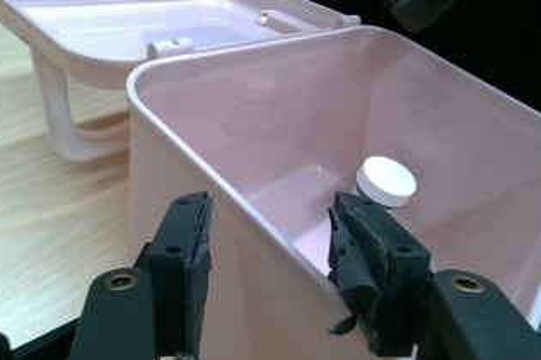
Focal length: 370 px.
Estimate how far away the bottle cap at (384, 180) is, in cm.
25.1
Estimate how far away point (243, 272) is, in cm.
11.4
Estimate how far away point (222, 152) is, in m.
0.235
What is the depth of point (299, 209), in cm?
29.9
